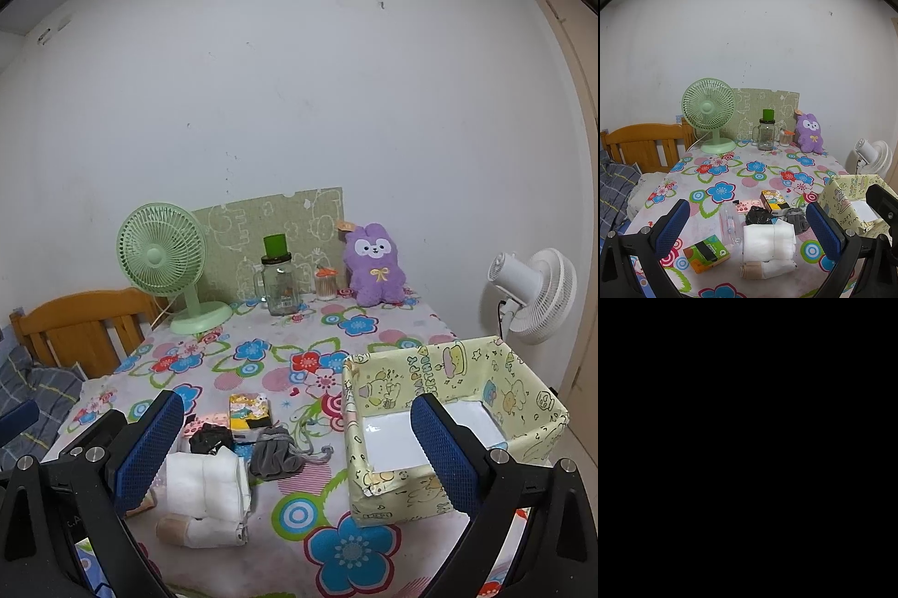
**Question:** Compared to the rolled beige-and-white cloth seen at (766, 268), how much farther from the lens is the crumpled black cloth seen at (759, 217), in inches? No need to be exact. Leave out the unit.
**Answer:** 3

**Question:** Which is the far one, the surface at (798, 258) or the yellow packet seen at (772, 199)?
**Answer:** yellow packet seen at (772, 199)

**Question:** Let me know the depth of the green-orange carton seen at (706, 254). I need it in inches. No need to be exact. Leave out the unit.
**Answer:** 7

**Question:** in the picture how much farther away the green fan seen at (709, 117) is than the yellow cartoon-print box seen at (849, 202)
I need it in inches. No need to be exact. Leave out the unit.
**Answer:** 12

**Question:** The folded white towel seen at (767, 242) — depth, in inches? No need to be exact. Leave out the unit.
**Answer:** 8

